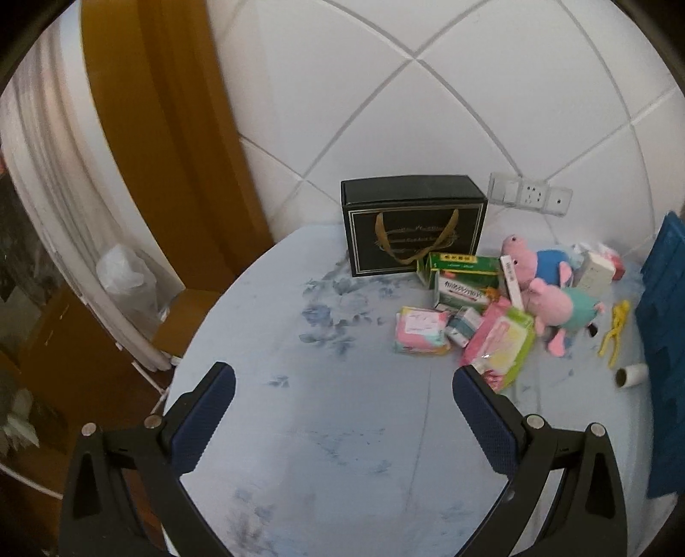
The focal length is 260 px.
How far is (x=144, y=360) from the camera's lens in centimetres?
116.2

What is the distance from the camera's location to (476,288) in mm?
467

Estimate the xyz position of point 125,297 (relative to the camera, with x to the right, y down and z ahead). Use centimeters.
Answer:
(-101.6, 3.7, 93.4)

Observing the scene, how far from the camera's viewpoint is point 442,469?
0.977ft

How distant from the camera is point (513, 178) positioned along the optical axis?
19.55 inches

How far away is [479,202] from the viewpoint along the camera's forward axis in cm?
43.0

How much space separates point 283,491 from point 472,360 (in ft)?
1.193

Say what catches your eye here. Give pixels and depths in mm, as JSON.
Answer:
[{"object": "black gift box", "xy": [413, 225], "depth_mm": 473}, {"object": "bed", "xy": [343, 429], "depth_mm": 367}]

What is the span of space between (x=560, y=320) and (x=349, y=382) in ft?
1.310

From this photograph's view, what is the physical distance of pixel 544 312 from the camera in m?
0.358

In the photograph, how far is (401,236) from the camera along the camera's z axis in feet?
1.614

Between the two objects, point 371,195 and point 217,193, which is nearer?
point 371,195

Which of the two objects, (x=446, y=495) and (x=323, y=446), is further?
(x=323, y=446)

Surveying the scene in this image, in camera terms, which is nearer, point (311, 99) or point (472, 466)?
point (472, 466)

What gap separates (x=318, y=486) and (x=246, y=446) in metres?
0.136

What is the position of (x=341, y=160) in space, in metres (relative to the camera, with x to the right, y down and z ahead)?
(-0.001, -0.321, 0.598)

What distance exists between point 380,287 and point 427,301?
0.103 metres

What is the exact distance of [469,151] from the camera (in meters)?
0.495
